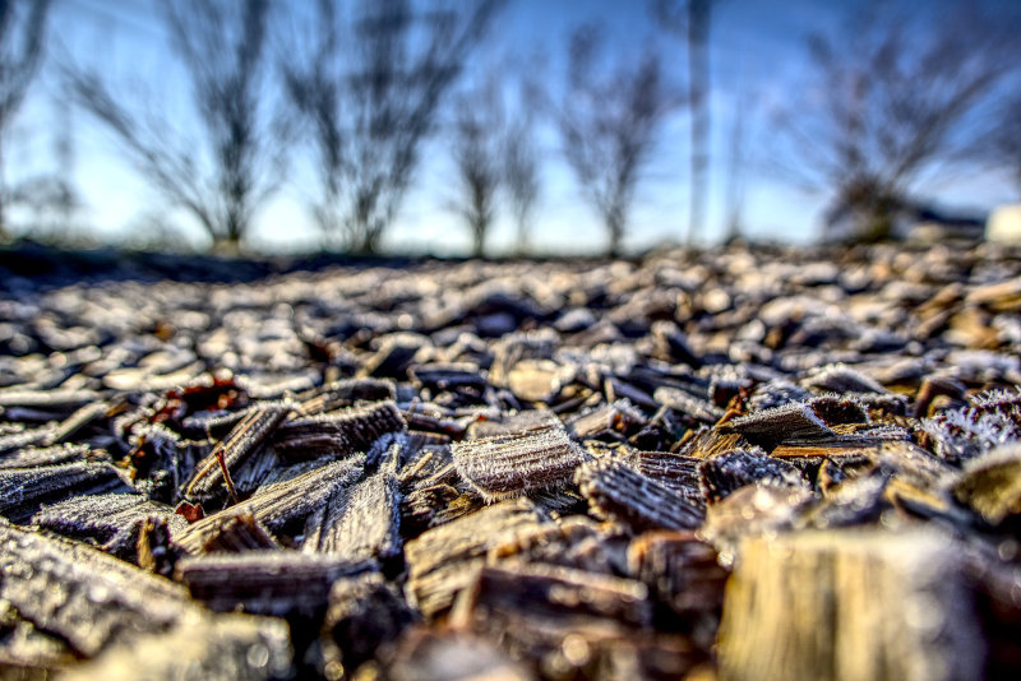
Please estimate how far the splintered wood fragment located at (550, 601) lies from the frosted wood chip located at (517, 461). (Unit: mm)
69 millimetres
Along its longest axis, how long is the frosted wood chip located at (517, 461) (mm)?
40 millimetres
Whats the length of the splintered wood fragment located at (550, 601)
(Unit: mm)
40 millimetres
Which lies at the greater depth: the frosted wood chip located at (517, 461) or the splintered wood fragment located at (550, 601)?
the frosted wood chip
